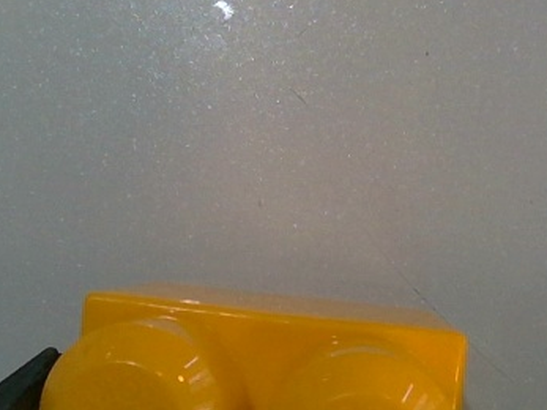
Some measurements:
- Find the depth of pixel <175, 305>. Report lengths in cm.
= 9.6
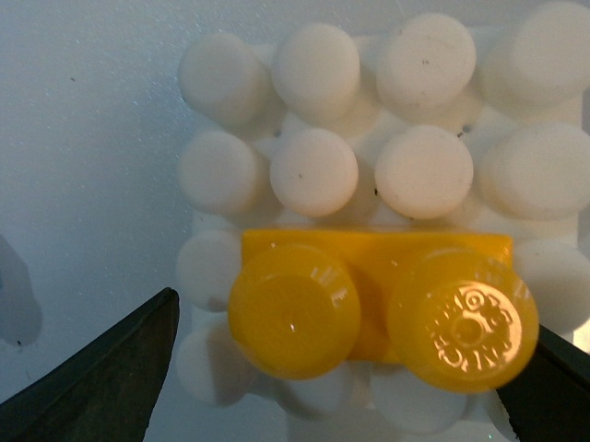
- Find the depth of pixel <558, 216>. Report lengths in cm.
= 9.6
